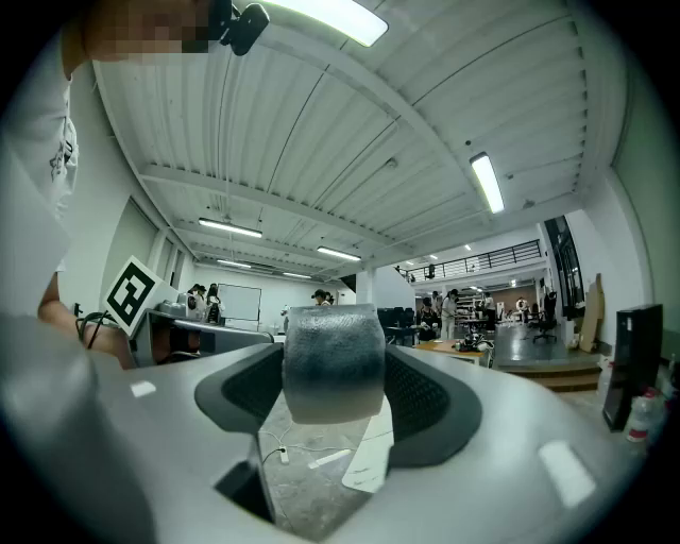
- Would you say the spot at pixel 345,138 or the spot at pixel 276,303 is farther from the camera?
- The spot at pixel 276,303, I'd say.
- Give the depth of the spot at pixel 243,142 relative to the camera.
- About 1.40 m.
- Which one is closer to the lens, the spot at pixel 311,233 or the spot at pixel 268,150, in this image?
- The closer one is the spot at pixel 268,150.
